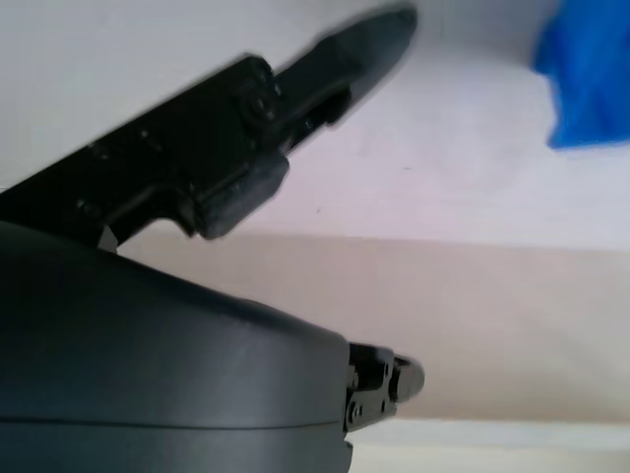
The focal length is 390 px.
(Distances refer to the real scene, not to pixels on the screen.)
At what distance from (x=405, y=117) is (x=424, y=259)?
0.388m

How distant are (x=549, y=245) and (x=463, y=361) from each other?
1.065 feet

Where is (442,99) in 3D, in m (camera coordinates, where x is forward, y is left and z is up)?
(0.321, -0.099, 0.115)

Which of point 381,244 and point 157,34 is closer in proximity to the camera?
point 157,34

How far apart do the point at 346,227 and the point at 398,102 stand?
284 millimetres

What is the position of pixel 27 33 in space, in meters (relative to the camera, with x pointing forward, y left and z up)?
(0.286, 0.220, 0.152)

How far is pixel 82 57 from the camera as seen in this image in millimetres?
303

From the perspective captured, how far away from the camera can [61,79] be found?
1.069ft

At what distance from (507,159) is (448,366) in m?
0.541

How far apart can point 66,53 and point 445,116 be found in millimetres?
314

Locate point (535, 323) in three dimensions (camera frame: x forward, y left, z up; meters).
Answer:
(0.786, -0.433, -0.176)

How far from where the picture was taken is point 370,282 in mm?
698

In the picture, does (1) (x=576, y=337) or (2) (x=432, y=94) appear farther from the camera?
(1) (x=576, y=337)

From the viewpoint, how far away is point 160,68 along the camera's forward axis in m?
0.307

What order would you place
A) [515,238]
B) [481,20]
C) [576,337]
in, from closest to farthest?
[481,20], [515,238], [576,337]

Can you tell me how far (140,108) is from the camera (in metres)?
0.354

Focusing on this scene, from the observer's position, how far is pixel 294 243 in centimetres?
65.3

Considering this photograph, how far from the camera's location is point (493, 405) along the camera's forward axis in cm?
80.5

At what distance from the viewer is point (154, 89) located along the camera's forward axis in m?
0.328

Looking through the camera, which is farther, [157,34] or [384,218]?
[384,218]

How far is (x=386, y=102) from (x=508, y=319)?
0.621m

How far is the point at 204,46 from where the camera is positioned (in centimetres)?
28.7

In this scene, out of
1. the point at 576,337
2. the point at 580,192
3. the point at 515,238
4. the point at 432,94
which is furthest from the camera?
the point at 576,337
